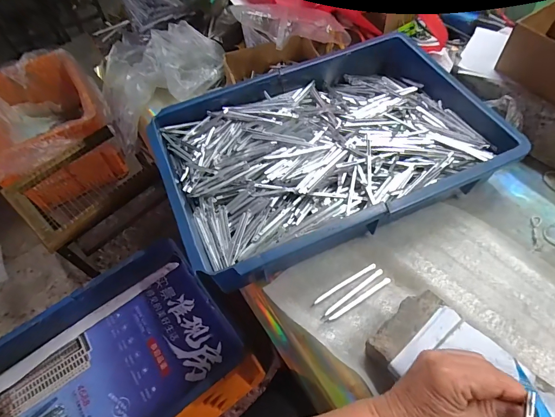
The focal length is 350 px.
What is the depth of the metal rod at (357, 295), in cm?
41.4
